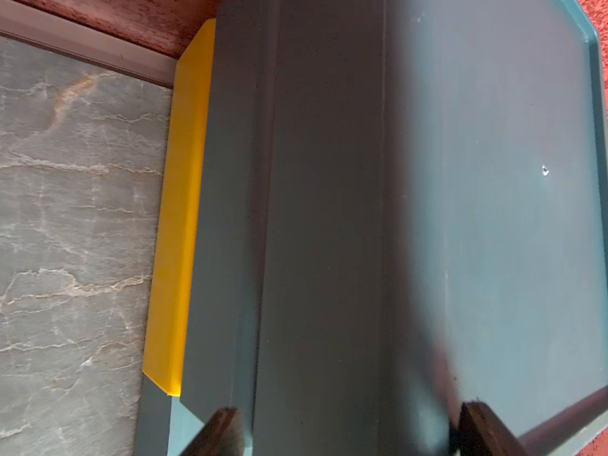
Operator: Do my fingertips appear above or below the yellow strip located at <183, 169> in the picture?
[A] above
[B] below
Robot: B
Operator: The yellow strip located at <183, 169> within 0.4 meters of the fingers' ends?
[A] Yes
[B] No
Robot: A
